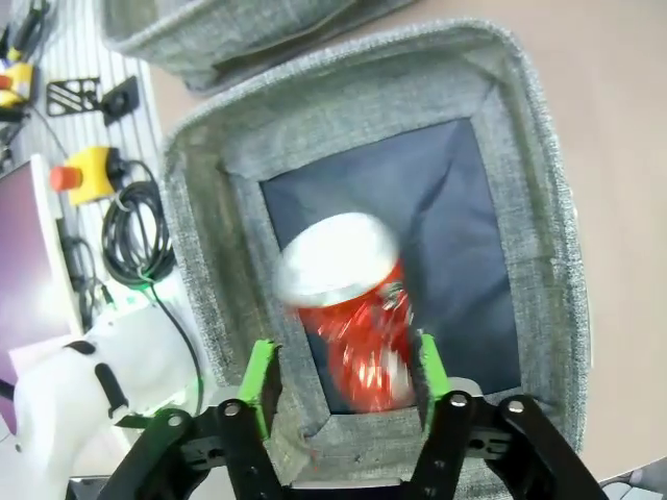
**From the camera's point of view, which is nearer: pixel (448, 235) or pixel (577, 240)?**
pixel (577, 240)

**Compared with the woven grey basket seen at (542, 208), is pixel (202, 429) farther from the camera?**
no

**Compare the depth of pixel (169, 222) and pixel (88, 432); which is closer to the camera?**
pixel (169, 222)

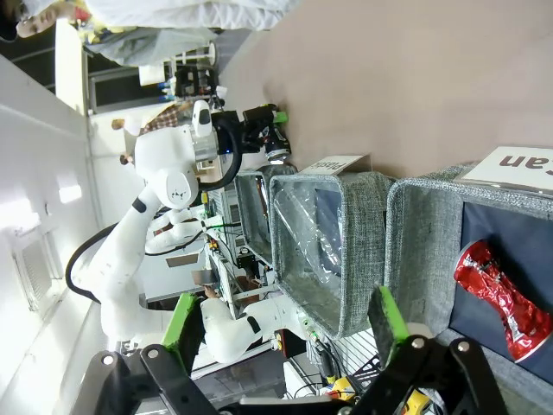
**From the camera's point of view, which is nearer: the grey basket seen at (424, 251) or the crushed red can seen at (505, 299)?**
crushed red can

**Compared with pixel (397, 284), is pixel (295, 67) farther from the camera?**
yes

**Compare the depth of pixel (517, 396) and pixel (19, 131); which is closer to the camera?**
pixel (517, 396)

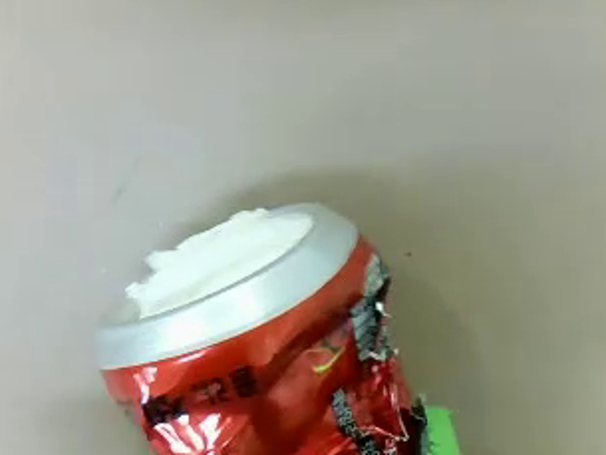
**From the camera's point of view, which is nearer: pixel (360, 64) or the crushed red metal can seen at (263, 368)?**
crushed red metal can seen at (263, 368)

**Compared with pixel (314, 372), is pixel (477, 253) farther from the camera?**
yes

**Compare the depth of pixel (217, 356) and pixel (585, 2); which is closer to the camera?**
pixel (217, 356)

